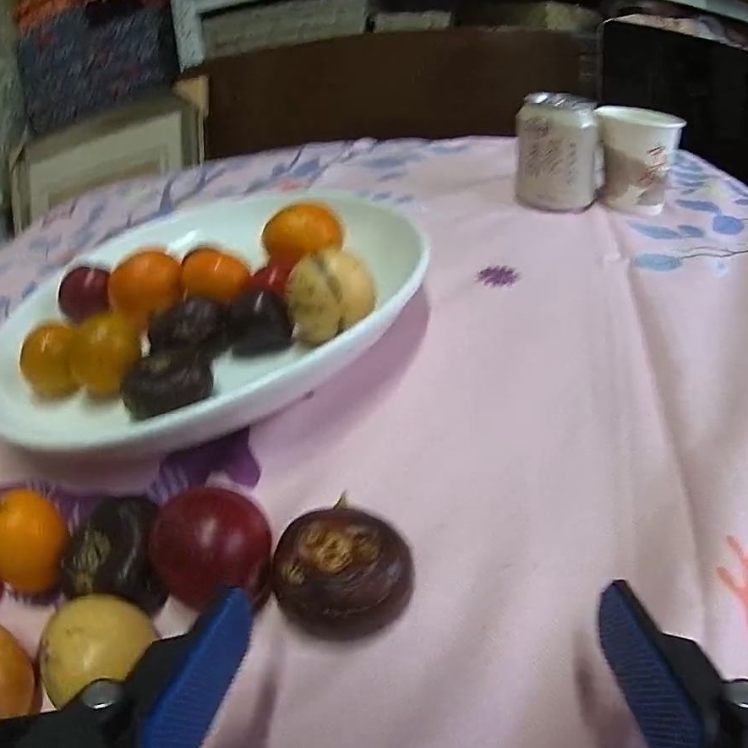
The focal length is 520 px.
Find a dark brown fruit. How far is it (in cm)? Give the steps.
Location: (340, 565)
Edge pixels: (272, 571), (413, 571)
Size in the image = 413 - 272 = 141 px
True size ≈ 4.0 cm
Depth = focal length · true size / size in the image = 520 · 4.0 / 141 = 14.8 cm
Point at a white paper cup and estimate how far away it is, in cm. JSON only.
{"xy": [641, 142], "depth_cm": 32.3}
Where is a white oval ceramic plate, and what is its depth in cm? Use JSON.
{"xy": [387, 241], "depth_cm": 27.6}
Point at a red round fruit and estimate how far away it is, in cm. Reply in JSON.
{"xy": [209, 538], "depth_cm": 13.4}
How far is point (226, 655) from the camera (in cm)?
9.5
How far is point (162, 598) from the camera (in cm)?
15.0
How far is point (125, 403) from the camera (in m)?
0.19
